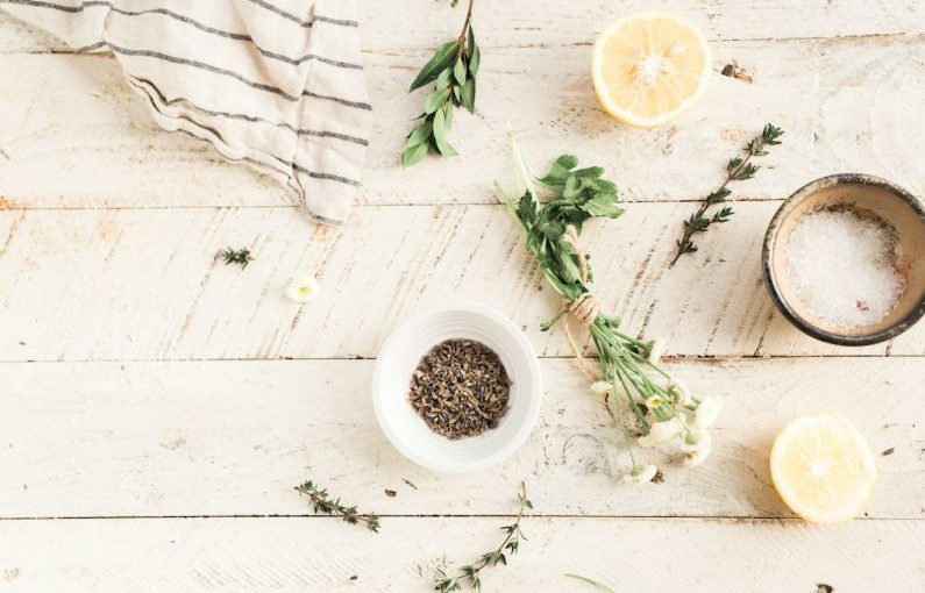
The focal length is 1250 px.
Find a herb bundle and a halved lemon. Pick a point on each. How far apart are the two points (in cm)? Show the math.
Herb bundle: at (614, 349), depth ~ 64.2 cm
Halved lemon: at (650, 68), depth ~ 62.5 cm
Offset across the image ~ 14.3 cm
Depth offset = 64.2 - 62.5 = 1.7 cm
Total distance = sqrt(offset across the image**2 + depth offset**2) = sqrt(14.3**2 + 1.7**2) = 14.4 cm
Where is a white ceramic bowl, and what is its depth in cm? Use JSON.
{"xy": [408, 359], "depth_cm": 65.1}
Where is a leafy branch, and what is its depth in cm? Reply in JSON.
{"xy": [724, 192], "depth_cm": 64.7}
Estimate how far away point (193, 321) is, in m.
0.670
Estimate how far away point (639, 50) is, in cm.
63.0
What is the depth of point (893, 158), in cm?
65.8
